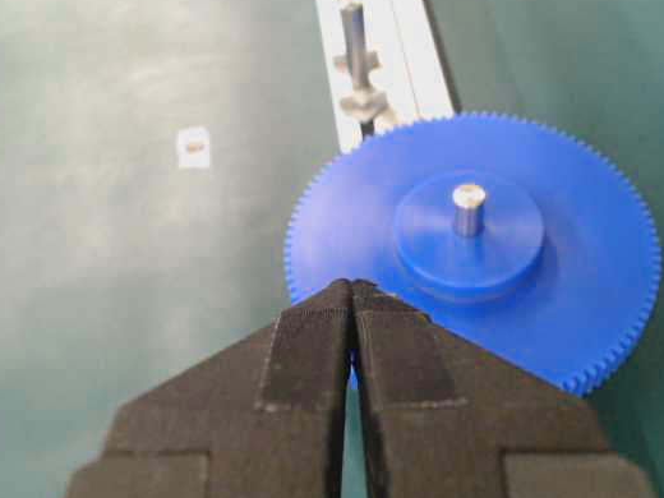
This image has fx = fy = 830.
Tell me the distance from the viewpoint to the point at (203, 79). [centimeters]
46.3 centimetres
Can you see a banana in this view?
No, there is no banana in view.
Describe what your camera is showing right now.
A large blue toothed gear sits around a metal shaft on a green surface, with a pale metal rail behind it, a small white patch to the left and dark gripper fingers in the foreground.
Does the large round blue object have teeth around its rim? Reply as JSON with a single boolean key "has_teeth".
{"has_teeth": true}
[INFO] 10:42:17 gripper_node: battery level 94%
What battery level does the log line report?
94%
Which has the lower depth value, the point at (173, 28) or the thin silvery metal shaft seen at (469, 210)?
the thin silvery metal shaft seen at (469, 210)
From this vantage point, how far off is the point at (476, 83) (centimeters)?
43.6 centimetres
